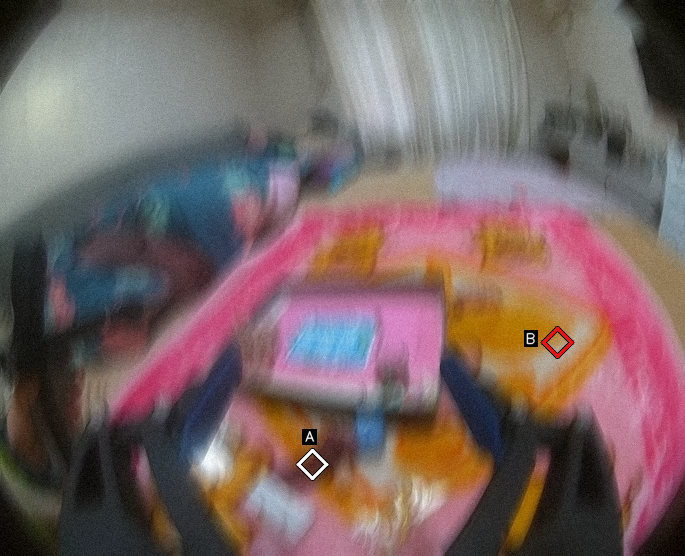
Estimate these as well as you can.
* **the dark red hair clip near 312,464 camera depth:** 8.2 in
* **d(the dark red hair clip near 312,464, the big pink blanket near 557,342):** 13.4 in
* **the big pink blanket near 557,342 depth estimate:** 10.2 in
